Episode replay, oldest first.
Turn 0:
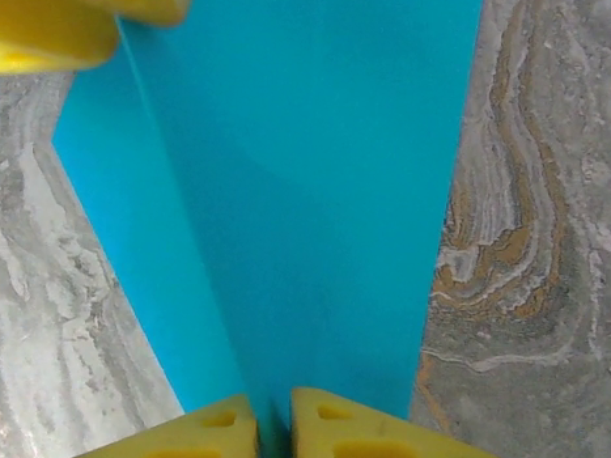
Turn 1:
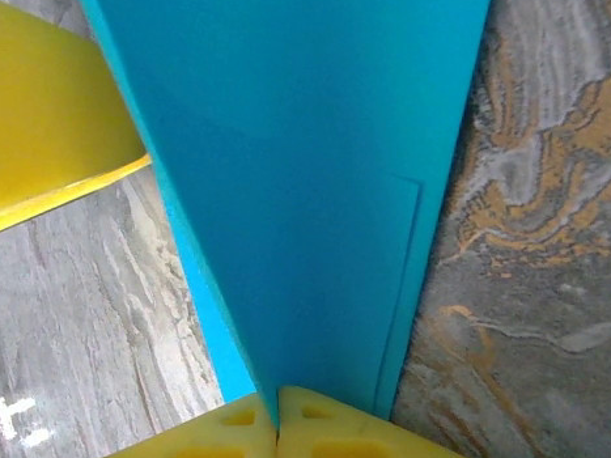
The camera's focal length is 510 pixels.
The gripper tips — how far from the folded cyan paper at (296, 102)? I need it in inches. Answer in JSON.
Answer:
{"answer_in": 2.2}
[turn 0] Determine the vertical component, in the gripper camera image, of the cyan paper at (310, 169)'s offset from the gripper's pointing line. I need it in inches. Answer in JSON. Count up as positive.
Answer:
{"up_in": 1.3}
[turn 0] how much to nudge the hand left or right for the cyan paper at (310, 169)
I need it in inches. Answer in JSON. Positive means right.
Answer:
{"right_in": 0.3}
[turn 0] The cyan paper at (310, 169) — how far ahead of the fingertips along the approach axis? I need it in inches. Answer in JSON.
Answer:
{"answer_in": 1.5}
